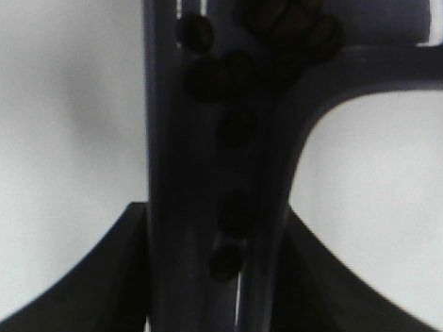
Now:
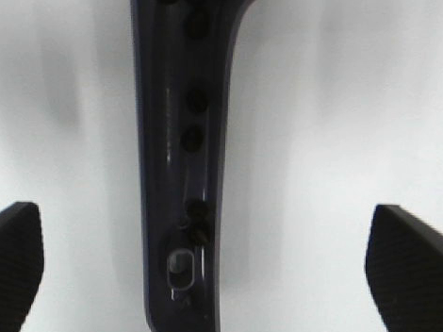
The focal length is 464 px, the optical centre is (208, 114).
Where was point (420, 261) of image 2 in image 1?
on the gripper
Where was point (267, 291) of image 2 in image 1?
hidden
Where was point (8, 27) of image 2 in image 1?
out of view
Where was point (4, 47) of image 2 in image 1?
out of view
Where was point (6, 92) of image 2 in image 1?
out of view
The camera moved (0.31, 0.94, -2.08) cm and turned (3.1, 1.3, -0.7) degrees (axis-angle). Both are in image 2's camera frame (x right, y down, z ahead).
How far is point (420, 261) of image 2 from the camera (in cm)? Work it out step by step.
Match in image 1: it moves with the camera, so can't triangulate
Estimated depth ≈ 9.7 cm
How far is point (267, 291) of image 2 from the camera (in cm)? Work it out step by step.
Match in image 1: hidden, so can't triangulate
Estimated depth ≈ 21.7 cm
